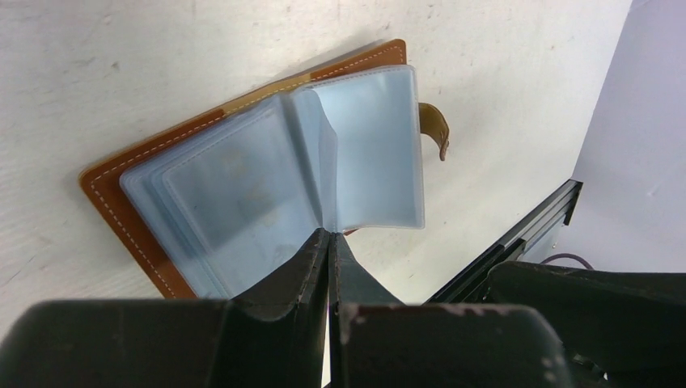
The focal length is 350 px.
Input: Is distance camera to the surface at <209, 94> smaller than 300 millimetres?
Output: yes
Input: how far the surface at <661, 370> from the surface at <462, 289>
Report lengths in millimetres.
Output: 281
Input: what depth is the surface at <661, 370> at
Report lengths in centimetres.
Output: 14
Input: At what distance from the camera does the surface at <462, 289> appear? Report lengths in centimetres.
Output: 41
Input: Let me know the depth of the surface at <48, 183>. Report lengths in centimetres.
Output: 12
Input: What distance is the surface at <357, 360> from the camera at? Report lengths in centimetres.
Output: 3
